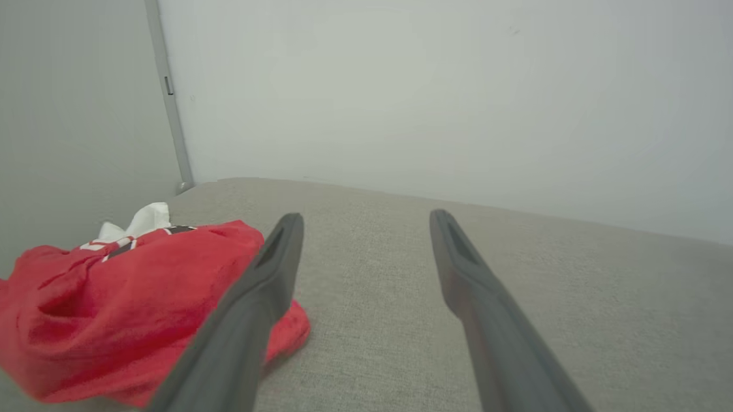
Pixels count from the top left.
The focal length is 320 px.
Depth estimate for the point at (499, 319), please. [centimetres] 6.6 cm
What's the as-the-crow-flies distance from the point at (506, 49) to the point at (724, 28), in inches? 13.6 in
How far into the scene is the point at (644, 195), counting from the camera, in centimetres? 57.9 cm
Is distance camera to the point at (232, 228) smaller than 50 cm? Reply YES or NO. YES
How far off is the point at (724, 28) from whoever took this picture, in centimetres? 44.1 cm
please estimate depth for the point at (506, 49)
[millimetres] 521 mm
